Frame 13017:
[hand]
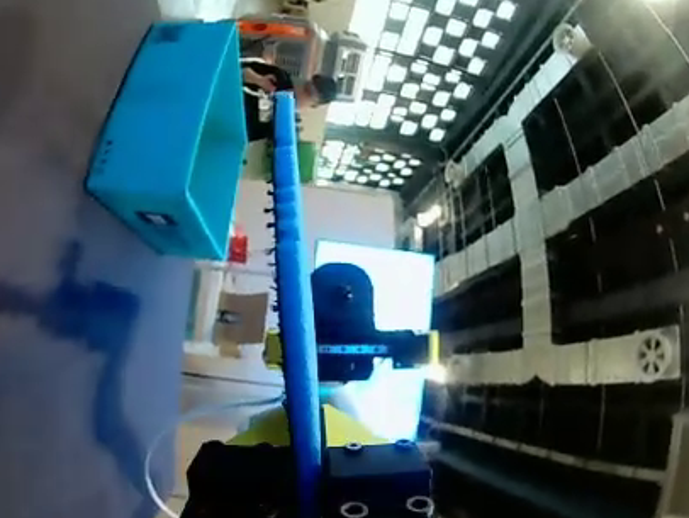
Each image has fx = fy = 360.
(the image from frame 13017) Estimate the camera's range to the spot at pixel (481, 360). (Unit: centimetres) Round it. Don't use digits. Six hundred seventeen centimetres.
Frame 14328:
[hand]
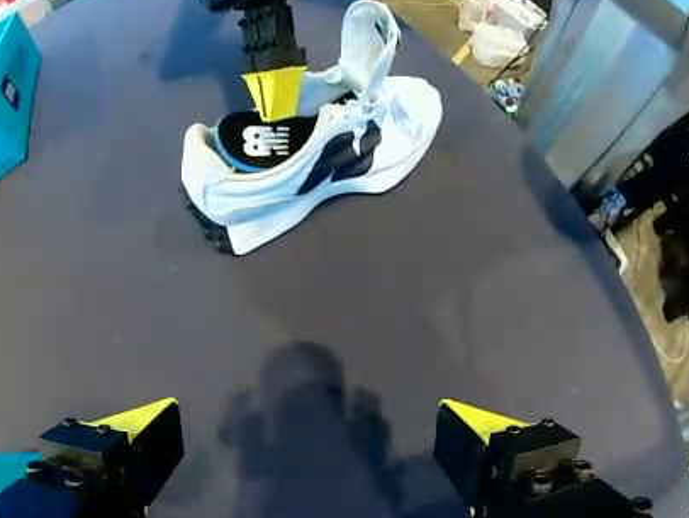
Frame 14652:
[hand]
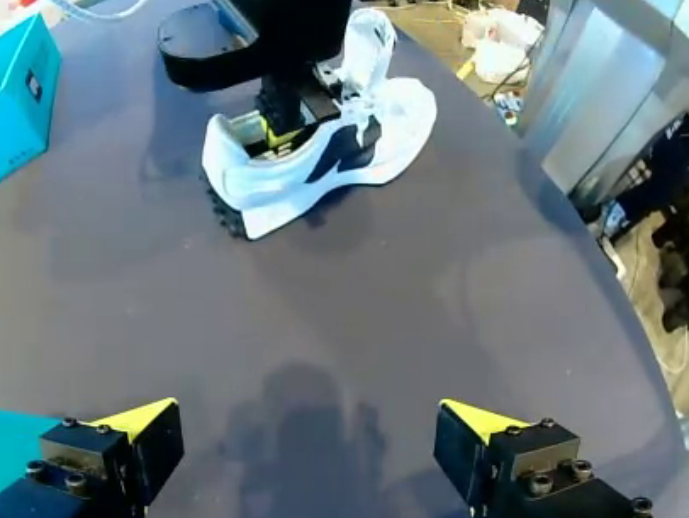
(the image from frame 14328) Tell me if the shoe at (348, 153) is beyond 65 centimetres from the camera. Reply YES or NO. NO.
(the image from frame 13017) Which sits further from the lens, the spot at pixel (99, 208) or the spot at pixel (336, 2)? The spot at pixel (336, 2).
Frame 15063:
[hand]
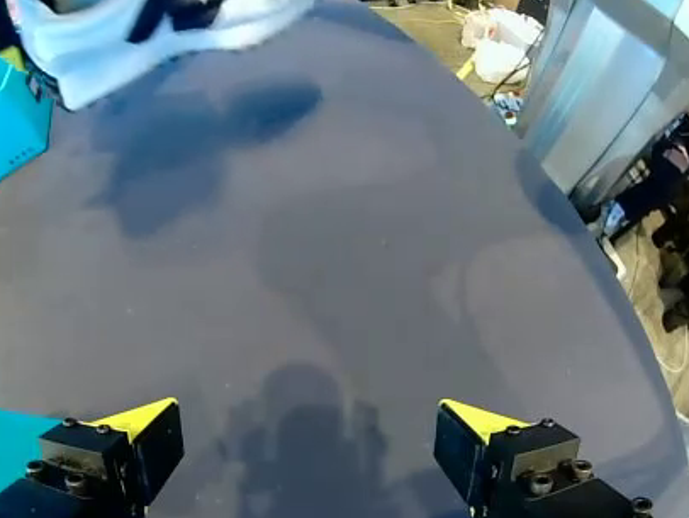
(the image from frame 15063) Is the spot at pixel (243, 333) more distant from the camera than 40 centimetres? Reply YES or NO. NO.
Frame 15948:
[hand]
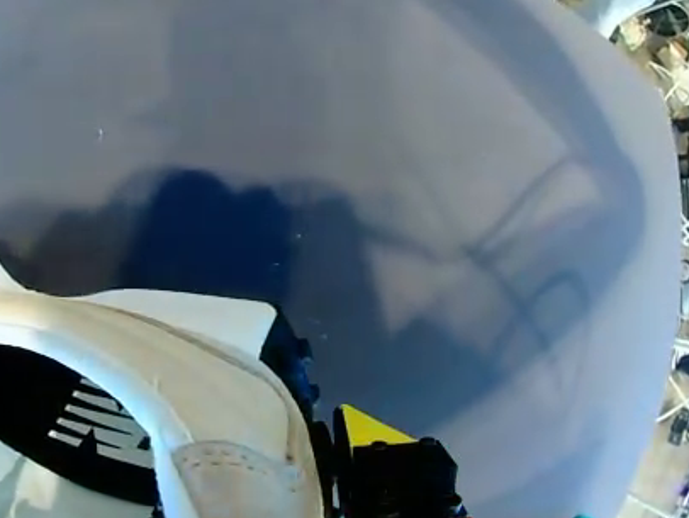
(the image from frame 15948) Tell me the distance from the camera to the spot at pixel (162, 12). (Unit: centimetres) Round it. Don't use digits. Fifteen centimetres.
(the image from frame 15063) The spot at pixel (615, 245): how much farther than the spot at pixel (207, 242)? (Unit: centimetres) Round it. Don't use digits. Seventy-four centimetres.
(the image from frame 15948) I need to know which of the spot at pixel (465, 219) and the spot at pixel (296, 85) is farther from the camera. The spot at pixel (465, 219).
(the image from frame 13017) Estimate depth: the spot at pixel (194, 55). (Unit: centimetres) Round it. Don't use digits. Forty-one centimetres.
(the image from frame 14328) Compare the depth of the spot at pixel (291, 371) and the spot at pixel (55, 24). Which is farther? The spot at pixel (55, 24).
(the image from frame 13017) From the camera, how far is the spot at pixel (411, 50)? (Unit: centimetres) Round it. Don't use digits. Six hundred forty-four centimetres.
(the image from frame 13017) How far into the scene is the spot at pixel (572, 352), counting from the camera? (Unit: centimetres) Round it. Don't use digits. Four hundred forty-four centimetres.
